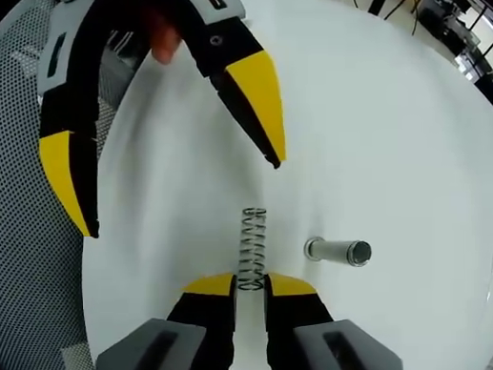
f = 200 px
what is distance between the spring at (254, 238) and the pin at (339, 251)
Tell me briefly.
Approximately 2.2 inches.
I need the width of the spring. Tell me briefly.
Roughly 0.6 inches.
Which sits further from the lens, the spring or the pin? Answer in a sentence.
The spring is farther.
